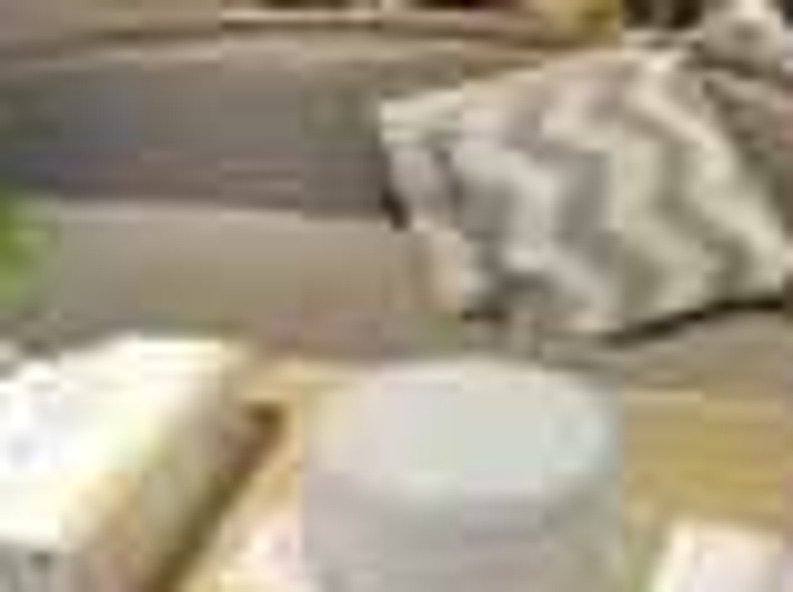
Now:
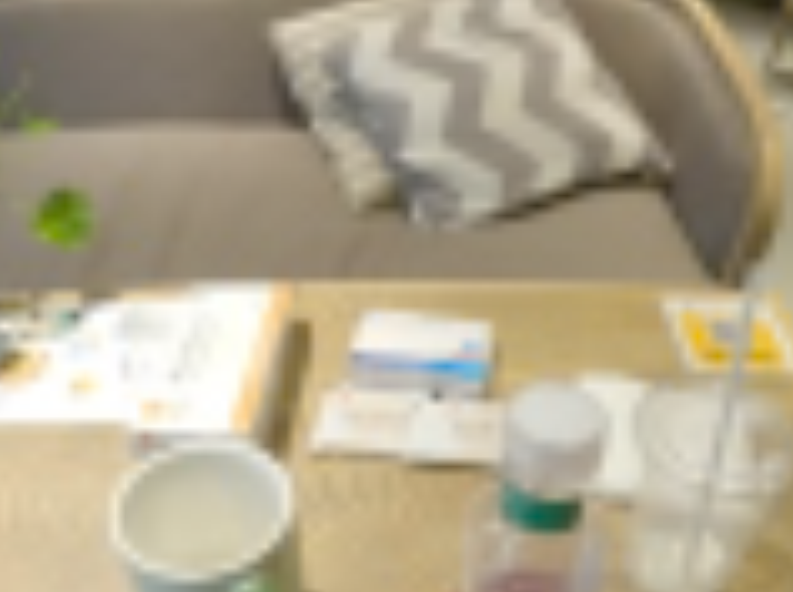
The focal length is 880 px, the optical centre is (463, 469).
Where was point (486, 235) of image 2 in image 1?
[597, 355]
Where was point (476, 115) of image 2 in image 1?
[595, 214]
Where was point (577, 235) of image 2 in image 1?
[705, 364]
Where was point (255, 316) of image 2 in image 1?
[177, 379]
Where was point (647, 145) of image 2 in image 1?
out of view
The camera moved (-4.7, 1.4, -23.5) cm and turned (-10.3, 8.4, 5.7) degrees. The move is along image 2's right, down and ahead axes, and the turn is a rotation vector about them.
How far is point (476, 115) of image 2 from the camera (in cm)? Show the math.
Match in image 1: (595, 214)
Lens distortion: too large to triangulate
Depth: about 120.8 cm
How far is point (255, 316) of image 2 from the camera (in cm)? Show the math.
Match in image 1: (177, 379)
Lens distortion: too large to triangulate
Depth: about 57.3 cm
